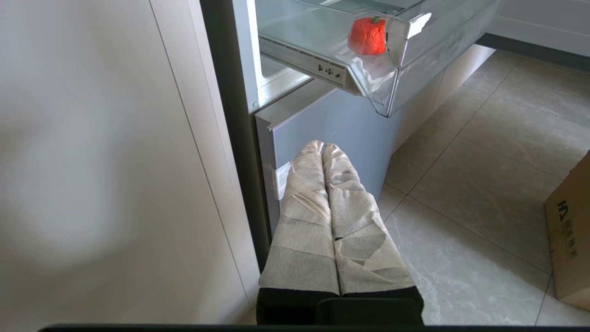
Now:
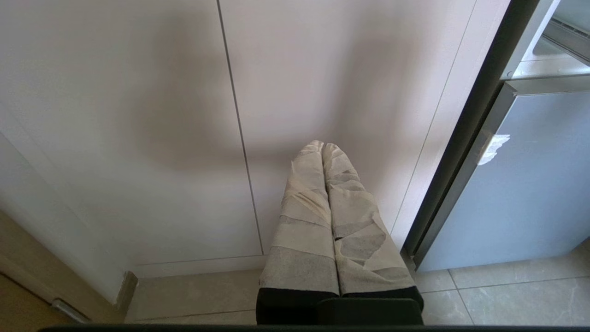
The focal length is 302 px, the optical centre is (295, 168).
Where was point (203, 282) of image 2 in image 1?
out of view
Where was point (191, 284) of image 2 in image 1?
out of view
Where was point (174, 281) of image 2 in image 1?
out of view
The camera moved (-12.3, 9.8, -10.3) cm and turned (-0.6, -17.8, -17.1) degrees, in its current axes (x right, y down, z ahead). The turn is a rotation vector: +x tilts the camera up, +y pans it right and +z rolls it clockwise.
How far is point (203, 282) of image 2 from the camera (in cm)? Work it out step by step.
In image 1: out of view, so can't triangulate
Estimated depth ≈ 98.3 cm
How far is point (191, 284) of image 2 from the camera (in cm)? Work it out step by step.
In image 1: out of view, so can't triangulate
Estimated depth ≈ 98.1 cm
